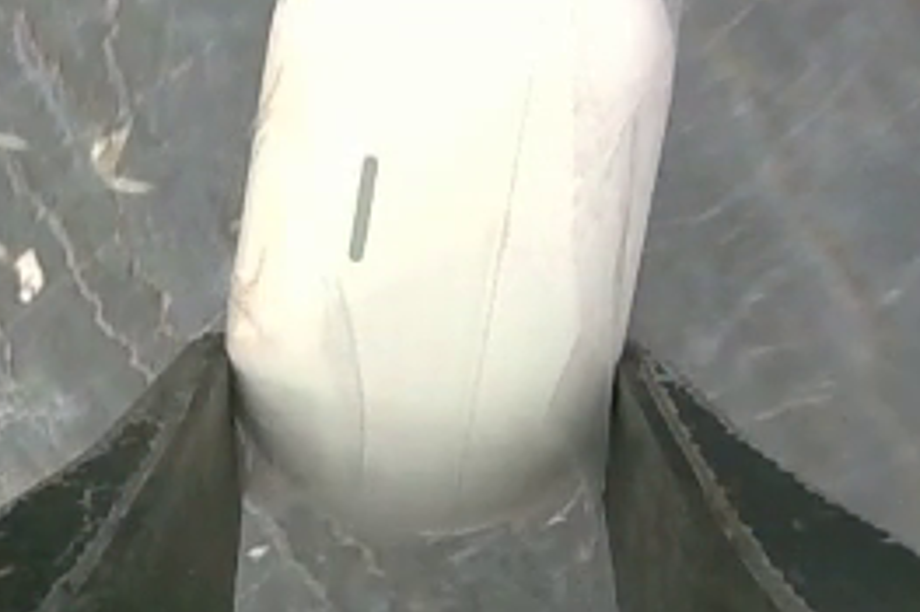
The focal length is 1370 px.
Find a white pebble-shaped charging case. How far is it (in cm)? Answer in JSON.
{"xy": [466, 85], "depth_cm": 12.4}
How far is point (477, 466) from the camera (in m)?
0.128
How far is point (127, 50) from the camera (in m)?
0.241
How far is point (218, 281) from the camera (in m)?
0.242
